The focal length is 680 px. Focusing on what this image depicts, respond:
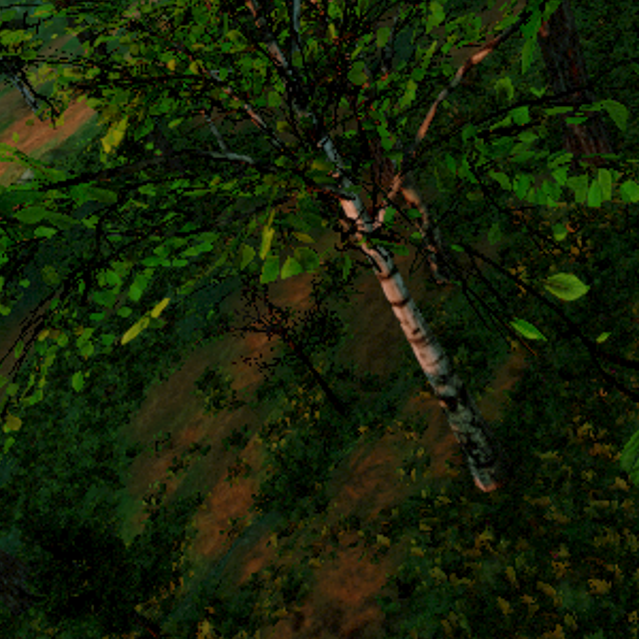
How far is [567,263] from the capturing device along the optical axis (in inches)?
545

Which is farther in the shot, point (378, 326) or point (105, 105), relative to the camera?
point (378, 326)

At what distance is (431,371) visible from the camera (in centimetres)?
976

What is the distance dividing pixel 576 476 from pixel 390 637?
369 cm

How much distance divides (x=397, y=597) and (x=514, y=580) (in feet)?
6.59

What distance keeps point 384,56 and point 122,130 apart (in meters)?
5.17

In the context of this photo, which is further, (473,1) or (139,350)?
(473,1)

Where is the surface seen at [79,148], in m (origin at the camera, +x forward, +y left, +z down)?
(37.68, 12.32, -9.13)

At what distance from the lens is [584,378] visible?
11.6 m

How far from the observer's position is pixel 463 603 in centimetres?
982

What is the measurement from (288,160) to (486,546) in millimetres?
6352

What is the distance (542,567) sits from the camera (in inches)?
370

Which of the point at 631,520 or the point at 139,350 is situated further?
the point at 139,350

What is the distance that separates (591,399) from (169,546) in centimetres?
1007

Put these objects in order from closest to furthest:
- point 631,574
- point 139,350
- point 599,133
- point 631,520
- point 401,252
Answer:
point 401,252 < point 631,574 < point 631,520 < point 599,133 < point 139,350

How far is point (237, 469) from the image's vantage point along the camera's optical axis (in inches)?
650

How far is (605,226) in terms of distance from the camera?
1391cm

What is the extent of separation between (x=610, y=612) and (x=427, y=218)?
952 cm

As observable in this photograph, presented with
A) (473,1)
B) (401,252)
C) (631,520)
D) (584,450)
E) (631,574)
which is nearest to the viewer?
(401,252)

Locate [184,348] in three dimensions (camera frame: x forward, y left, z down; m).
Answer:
(20.85, 3.82, 0.81)

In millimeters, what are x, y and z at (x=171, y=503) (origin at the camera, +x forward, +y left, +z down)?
(17036, 3381, 4362)

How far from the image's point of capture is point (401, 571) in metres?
10.9

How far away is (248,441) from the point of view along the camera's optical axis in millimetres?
16996
